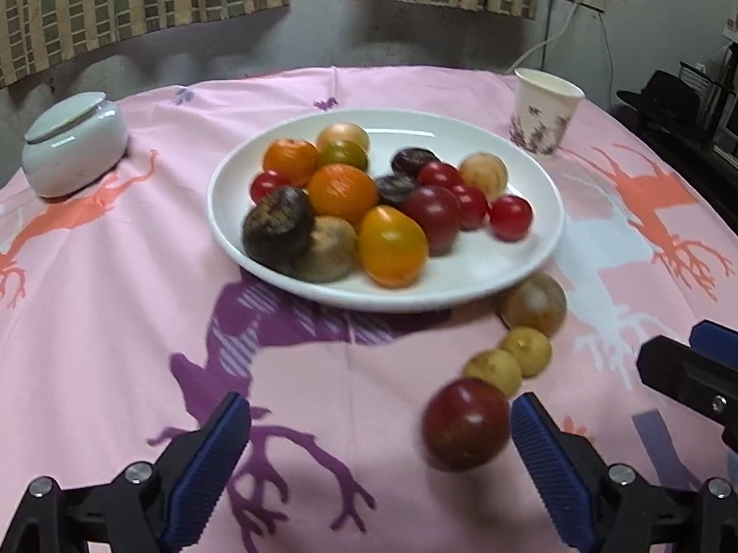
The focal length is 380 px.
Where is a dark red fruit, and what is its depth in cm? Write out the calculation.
Position in the image: (435, 208)
Edge pixels: (417, 188), (454, 241)
Size in the image = sqrt((454 - 417)**2 + (241 - 188)**2) = 65 px
Real size ~ 3.9 cm
Depth = focal length * real size / size in the image = 380 * 3.9 / 65 = 22.8 cm
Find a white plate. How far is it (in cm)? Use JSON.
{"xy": [480, 267], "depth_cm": 23.5}
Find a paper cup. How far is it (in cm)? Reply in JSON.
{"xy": [546, 98], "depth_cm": 29.5}
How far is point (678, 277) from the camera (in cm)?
23.8
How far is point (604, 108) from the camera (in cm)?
103.8
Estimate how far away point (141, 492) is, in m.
0.064
